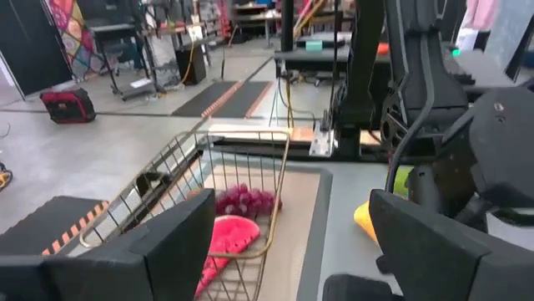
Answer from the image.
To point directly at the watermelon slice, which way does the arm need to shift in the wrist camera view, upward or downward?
Move down in the image.
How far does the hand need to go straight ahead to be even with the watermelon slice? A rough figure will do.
Still 0.26 meters.
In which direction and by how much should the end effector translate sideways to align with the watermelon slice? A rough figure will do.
0.06 meters to the left, more or less.
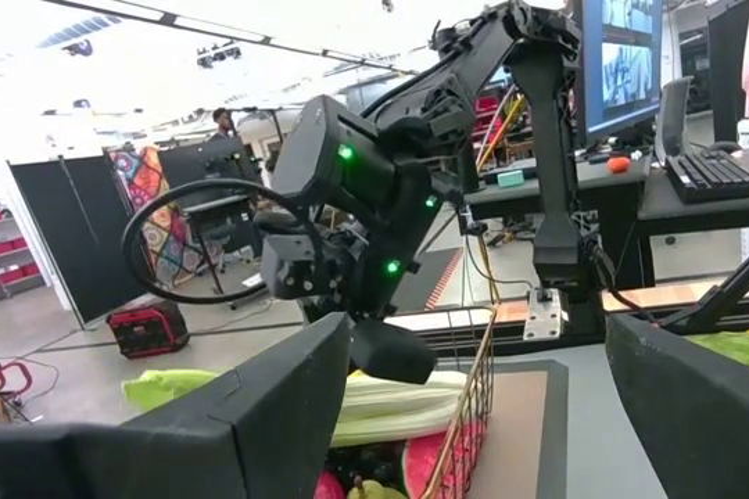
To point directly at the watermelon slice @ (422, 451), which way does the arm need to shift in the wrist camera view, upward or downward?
Move down in the image.
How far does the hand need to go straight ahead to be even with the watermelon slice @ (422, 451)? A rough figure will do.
Still 0.23 meters.
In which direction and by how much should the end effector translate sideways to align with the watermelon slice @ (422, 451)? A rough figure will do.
0.03 meters to the left, more or less.
